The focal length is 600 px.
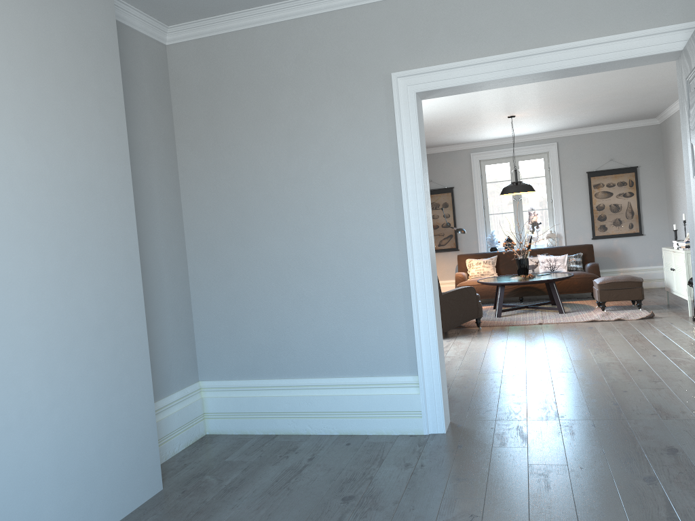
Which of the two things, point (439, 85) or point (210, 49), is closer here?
point (439, 85)

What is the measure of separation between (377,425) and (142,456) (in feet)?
4.64

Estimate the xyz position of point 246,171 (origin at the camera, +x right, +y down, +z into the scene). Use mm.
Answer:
(-663, -561, 3957)

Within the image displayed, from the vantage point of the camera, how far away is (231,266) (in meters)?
4.02

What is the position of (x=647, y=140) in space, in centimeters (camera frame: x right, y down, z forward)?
(489, -190, 979)

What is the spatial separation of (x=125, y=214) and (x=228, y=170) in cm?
104

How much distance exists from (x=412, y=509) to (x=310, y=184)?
2033 millimetres

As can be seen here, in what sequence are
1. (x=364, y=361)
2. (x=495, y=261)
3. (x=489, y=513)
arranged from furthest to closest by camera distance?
1. (x=495, y=261)
2. (x=364, y=361)
3. (x=489, y=513)

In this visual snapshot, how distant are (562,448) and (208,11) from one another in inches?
131

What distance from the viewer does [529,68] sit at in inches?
135

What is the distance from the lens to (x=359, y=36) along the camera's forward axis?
3699mm

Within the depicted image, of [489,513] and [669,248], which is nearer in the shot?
[489,513]

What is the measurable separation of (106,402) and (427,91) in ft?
8.06

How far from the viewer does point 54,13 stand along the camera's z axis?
270 centimetres

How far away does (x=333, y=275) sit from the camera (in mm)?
3823

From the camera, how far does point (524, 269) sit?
8361 mm

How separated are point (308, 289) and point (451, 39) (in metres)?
1.75

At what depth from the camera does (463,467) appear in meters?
3.10

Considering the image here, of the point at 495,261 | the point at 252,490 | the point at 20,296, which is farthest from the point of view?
the point at 495,261

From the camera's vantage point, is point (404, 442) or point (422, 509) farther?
point (404, 442)

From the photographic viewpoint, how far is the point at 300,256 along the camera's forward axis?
3879mm

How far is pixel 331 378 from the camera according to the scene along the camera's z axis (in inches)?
152

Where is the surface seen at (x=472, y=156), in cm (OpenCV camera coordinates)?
(218, -176, 1056)
